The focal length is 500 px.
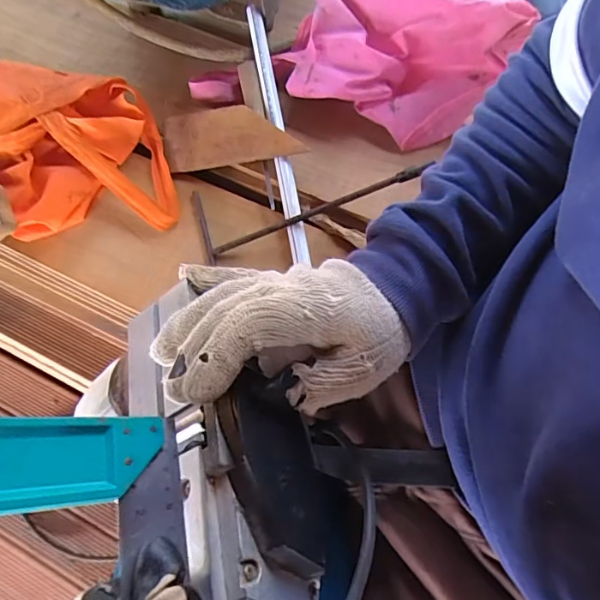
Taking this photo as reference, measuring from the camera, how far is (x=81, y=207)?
62.0cm

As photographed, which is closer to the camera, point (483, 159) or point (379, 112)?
point (483, 159)

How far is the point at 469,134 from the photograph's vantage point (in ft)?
1.167

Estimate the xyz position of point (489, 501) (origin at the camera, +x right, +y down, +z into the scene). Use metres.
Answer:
(0.109, 0.114, 0.291)

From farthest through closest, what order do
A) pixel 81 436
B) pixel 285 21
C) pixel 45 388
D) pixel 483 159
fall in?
pixel 45 388
pixel 285 21
pixel 483 159
pixel 81 436

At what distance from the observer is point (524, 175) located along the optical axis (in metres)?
0.332

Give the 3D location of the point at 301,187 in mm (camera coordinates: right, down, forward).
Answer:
(3, -144, 619)

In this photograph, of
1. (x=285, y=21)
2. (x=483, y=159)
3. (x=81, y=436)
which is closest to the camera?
(x=81, y=436)

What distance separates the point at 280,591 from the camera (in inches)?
10.75

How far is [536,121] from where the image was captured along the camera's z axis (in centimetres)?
33.3

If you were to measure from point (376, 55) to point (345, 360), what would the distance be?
1.503 ft

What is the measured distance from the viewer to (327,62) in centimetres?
62.8

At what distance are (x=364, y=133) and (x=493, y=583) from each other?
0.511 meters

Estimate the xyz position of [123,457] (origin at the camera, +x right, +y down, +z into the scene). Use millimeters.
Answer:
(-90, 79, 268)

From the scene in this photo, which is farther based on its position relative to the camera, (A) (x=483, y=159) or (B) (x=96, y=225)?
(B) (x=96, y=225)

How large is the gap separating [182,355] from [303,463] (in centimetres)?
9.4

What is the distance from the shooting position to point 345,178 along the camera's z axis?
0.630 meters

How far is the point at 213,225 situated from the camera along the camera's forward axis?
0.634 m

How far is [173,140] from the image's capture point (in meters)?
0.654

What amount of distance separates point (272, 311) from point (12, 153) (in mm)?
505

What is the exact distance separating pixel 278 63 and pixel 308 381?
531 mm

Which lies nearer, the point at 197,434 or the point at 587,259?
the point at 587,259

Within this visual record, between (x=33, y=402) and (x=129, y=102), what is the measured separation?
20.47 inches
